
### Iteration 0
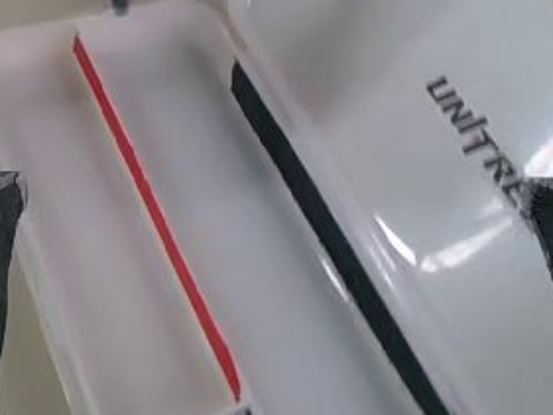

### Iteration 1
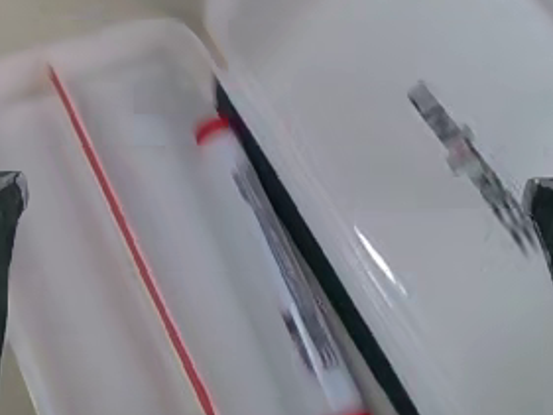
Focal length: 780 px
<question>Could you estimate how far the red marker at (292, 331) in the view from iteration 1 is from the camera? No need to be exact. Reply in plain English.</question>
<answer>Maybe 22 centimetres.</answer>
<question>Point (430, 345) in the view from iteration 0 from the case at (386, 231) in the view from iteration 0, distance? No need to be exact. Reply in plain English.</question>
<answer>About 3 centimetres.</answer>
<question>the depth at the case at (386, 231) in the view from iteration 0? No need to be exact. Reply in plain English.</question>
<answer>About 24 centimetres from the camera.</answer>
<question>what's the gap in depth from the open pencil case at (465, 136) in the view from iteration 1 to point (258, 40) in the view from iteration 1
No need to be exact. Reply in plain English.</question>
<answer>It's 4 centimetres farther away.</answer>
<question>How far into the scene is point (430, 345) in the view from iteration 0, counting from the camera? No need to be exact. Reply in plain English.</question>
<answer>23 centimetres.</answer>
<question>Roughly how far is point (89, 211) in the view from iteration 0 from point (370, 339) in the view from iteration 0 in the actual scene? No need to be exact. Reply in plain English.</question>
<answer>Straight line: 9 centimetres.</answer>
